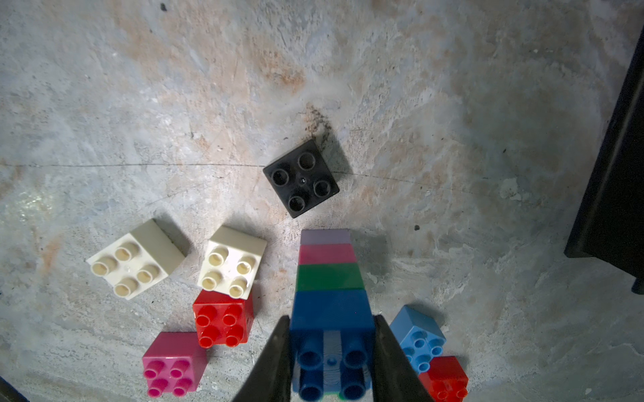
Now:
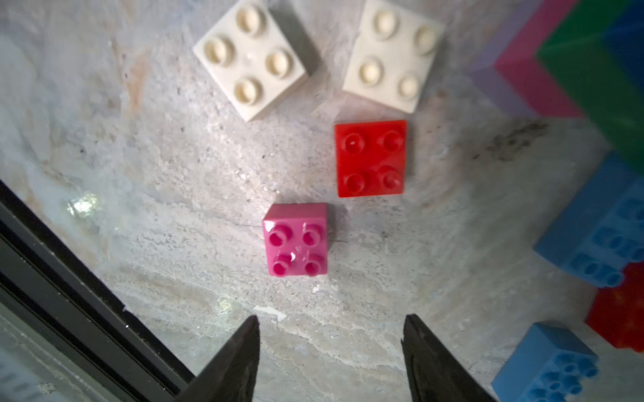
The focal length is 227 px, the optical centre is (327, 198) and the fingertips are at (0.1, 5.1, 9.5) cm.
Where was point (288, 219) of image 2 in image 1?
[162, 356]
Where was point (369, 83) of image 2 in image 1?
[210, 288]
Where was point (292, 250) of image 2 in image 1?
[165, 378]
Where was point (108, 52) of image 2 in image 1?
[28, 235]
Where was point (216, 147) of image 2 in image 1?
[115, 294]
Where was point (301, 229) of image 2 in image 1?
[170, 366]
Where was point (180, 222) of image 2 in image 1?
[83, 342]
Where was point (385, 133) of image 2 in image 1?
[226, 311]
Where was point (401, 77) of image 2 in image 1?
[231, 284]
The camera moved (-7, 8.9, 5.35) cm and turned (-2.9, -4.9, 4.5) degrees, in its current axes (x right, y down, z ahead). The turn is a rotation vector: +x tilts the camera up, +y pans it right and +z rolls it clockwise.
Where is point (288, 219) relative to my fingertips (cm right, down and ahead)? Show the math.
Same point in image 1: (162, 356)
Lens distortion: small, but non-square pixels can throw off triangulation
Depth ≈ 11.0 cm
Right of the camera = (x − centre x) × depth ÷ focal length = (288 − 327) × 11.0 ÷ 227 = -1.9 cm
Down from the camera = (y − centre y) × depth ÷ focal length = (219 − 198) × 11.0 ÷ 227 = 1.0 cm
From the fingertips = (right, down, depth) − fingertips = (-1.9, 1.0, 11.0) − (0.1, 5.1, 9.5) = (-2.0, -4.1, 1.5) cm
Between the fingers? no
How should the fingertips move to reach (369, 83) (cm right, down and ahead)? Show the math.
Same point in image 1: (210, 288)
Lens distortion: small
Without the rotation = (210, 288) rotated by (2.9, 4.9, -4.5) degrees = (242, 280)
Parallax in y = 280 − 83 = 197 px
Pixels from centre = 280 − 198 = 82 px
Depth = (focal length × move down − pixels from centre × move ahead) ÷ parallax = (227 × 8.9 − 82 × 5.35) ÷ 197 = (2020.3 − 438.7) ÷ 197 = 1581.6 ÷ 197 = 8.0 cm
Right of the camera ≈ 1.5 cm
Down from the camera ≈ -3.8 cm
From the fingertips = (right, down, depth) − fingertips = (1.5, -3.8, 8.0) − (0.1, 5.1, 9.5) = (1.4, -8.9, -1.5) cm
Between the fingers? no
